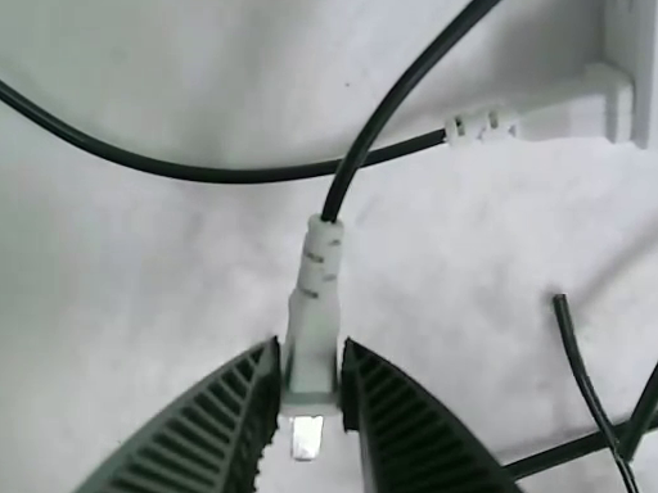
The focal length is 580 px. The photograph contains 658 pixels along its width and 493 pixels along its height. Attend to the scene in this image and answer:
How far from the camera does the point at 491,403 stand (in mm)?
169

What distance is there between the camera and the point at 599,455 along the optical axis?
17.8 cm

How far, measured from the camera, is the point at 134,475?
0.273 feet

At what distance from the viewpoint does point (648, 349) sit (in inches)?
6.27

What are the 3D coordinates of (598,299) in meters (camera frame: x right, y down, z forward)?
(0.069, 0.014, 0.152)

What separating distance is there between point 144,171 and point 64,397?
0.257ft

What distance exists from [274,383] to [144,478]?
0.038 meters

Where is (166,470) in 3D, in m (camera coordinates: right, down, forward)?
(-0.024, 0.033, 0.085)

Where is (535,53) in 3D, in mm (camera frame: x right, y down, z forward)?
(43, -40, 122)

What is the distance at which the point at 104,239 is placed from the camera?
0.143 meters

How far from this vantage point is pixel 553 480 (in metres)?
0.183

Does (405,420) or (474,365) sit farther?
(474,365)

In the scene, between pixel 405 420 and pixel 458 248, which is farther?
pixel 458 248

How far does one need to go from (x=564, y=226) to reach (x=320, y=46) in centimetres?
7.2

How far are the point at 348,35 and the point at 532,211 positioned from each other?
0.060 metres

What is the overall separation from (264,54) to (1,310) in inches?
3.87

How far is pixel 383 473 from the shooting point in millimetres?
87

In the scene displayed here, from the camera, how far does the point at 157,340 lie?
15.8 centimetres

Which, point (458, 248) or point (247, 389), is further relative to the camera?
point (458, 248)

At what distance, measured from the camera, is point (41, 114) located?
127mm

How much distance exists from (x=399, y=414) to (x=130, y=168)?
82 mm
